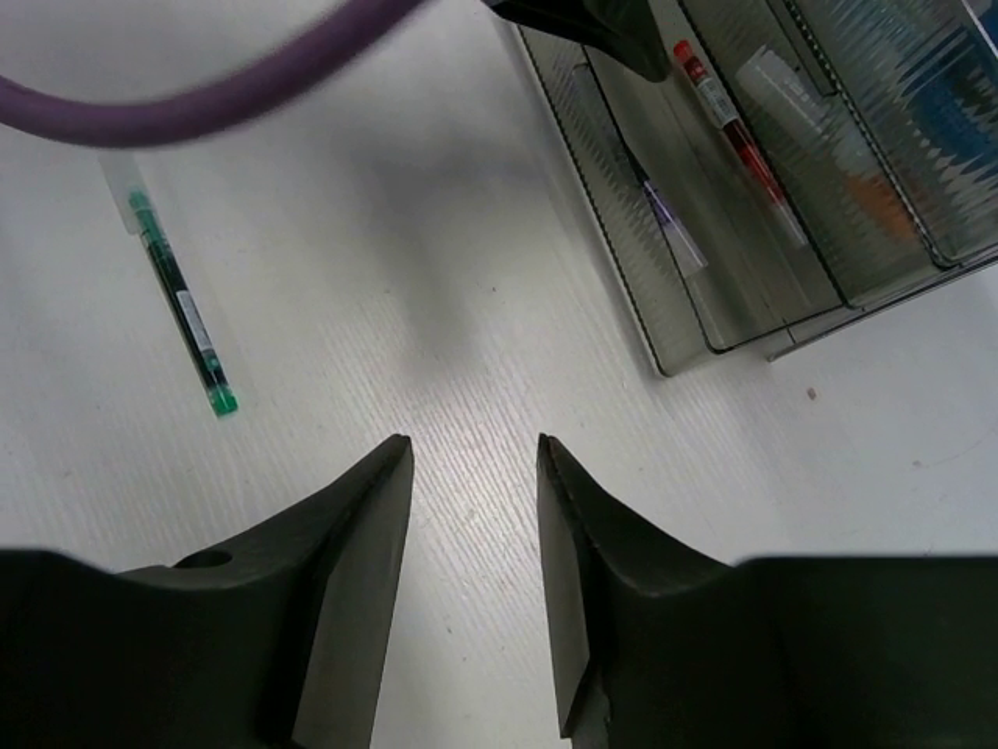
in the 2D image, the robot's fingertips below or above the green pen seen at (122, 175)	Below
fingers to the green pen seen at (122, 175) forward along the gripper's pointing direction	0.18 metres
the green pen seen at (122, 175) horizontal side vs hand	Left
